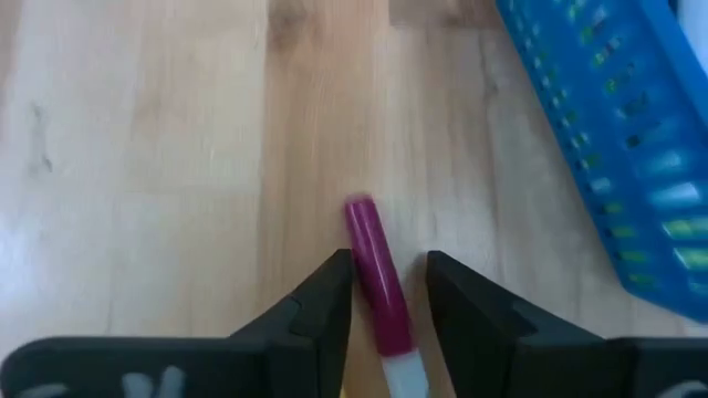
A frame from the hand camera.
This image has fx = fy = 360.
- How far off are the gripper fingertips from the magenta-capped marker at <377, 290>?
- The fingertips are 1 cm from the magenta-capped marker at <377, 290>.
